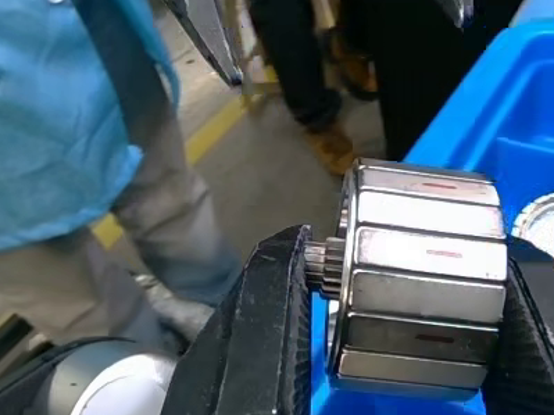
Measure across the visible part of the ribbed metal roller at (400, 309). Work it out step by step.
Actual span ≈ 3.5 cm
Endpoints: (391, 391), (418, 168)
Span in pixels = √((418 - 391)² + (391 - 168)²) = 225 px
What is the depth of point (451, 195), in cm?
8.6
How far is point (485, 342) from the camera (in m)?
0.076
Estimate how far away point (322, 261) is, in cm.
8.9
